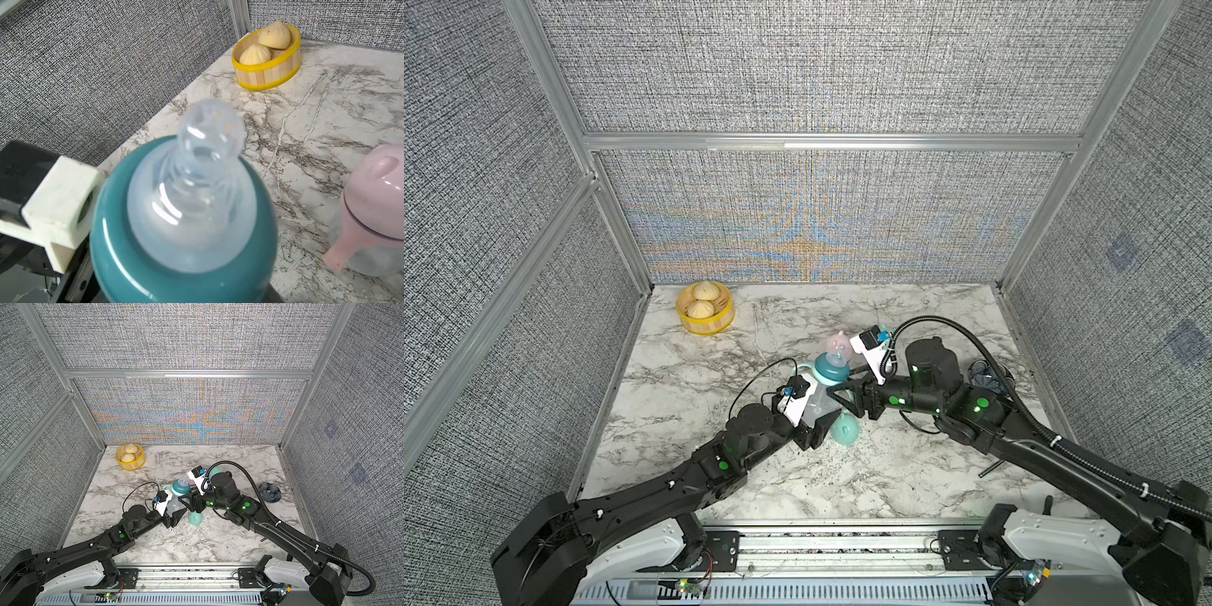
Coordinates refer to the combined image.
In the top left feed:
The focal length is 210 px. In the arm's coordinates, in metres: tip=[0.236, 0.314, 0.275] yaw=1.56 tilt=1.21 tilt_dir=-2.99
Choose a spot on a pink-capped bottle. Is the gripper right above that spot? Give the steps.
Pink-capped bottle: pixel (402, 203)
Spot straight below the gripper: (189, 283)
Gap right in the image: about 0.132 m
Gap up in the image: about 0.055 m
Image right, in the arm's axes = (cos(yaw), sin(yaw)) = (cos(1.56), sin(1.56)) = (0.011, 1.000)
Image up, in the arm's axes = (-sin(yaw), cos(yaw)) = (-1.000, 0.011)
Move = gap right * image right + gap up * image up = 0.132 * (0.011, 1.000) + 0.055 * (-1.000, 0.011) = (-0.054, 0.133) m
New position = tip + move = (0.236, 0.314) + (-0.054, 0.133) = (0.182, 0.447) m
Distance to move = sqrt((-0.054)^2 + 0.133^2) = 0.144 m
Lined up (within 0.02 m)? 0.144 >= 0.02, so no
